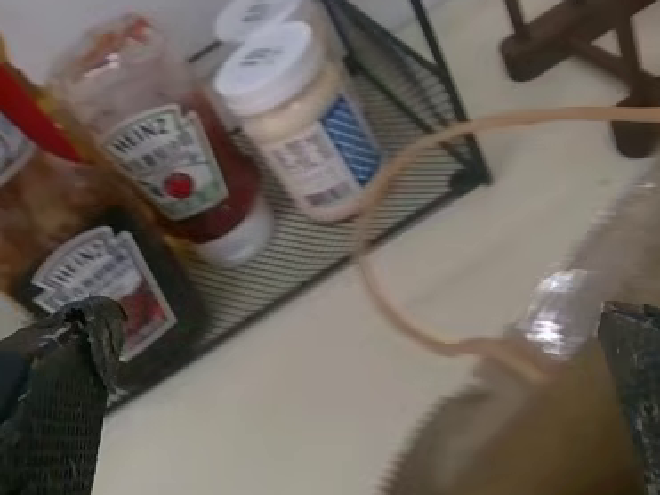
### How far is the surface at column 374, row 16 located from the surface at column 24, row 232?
284mm

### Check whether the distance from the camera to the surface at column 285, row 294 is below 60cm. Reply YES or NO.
YES

